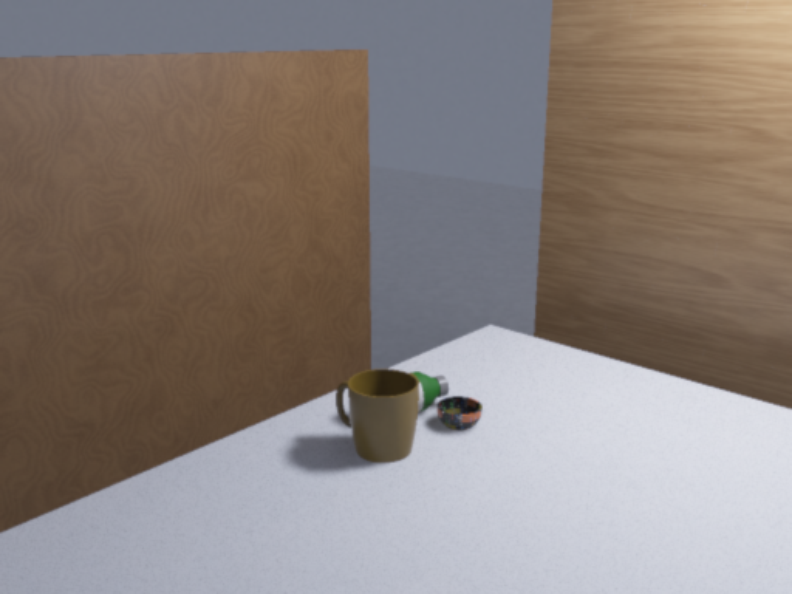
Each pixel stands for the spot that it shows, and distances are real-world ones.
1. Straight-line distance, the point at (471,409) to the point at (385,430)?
17.8 centimeters
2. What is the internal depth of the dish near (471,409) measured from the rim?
2.2 centimeters
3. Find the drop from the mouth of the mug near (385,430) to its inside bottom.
8.9 centimeters
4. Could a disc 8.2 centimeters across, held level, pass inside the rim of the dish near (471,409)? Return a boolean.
false
